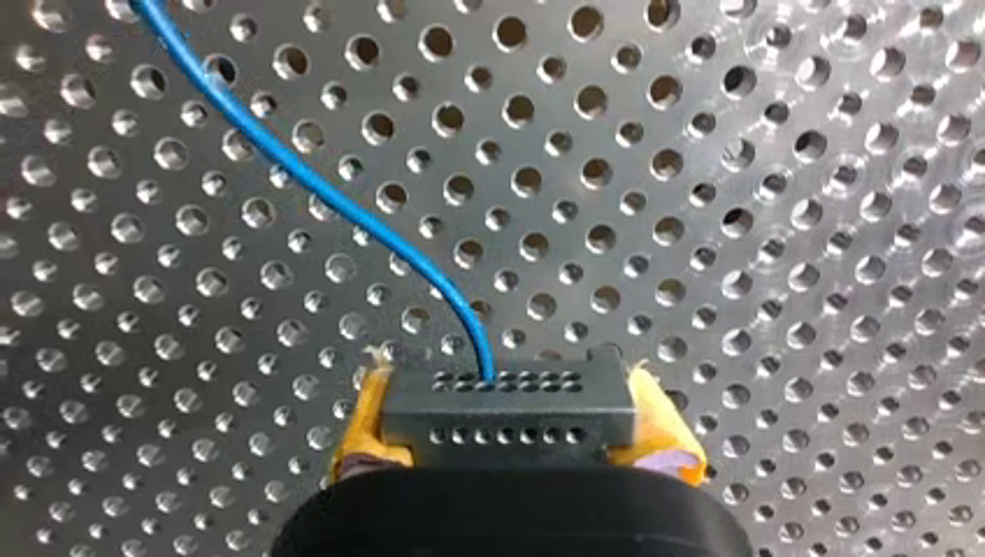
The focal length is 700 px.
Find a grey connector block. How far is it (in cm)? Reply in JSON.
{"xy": [542, 418], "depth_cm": 10.9}
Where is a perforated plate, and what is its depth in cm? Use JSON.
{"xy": [681, 175], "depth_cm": 20.3}
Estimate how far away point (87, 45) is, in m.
0.190
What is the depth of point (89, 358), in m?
0.229
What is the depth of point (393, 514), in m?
0.078
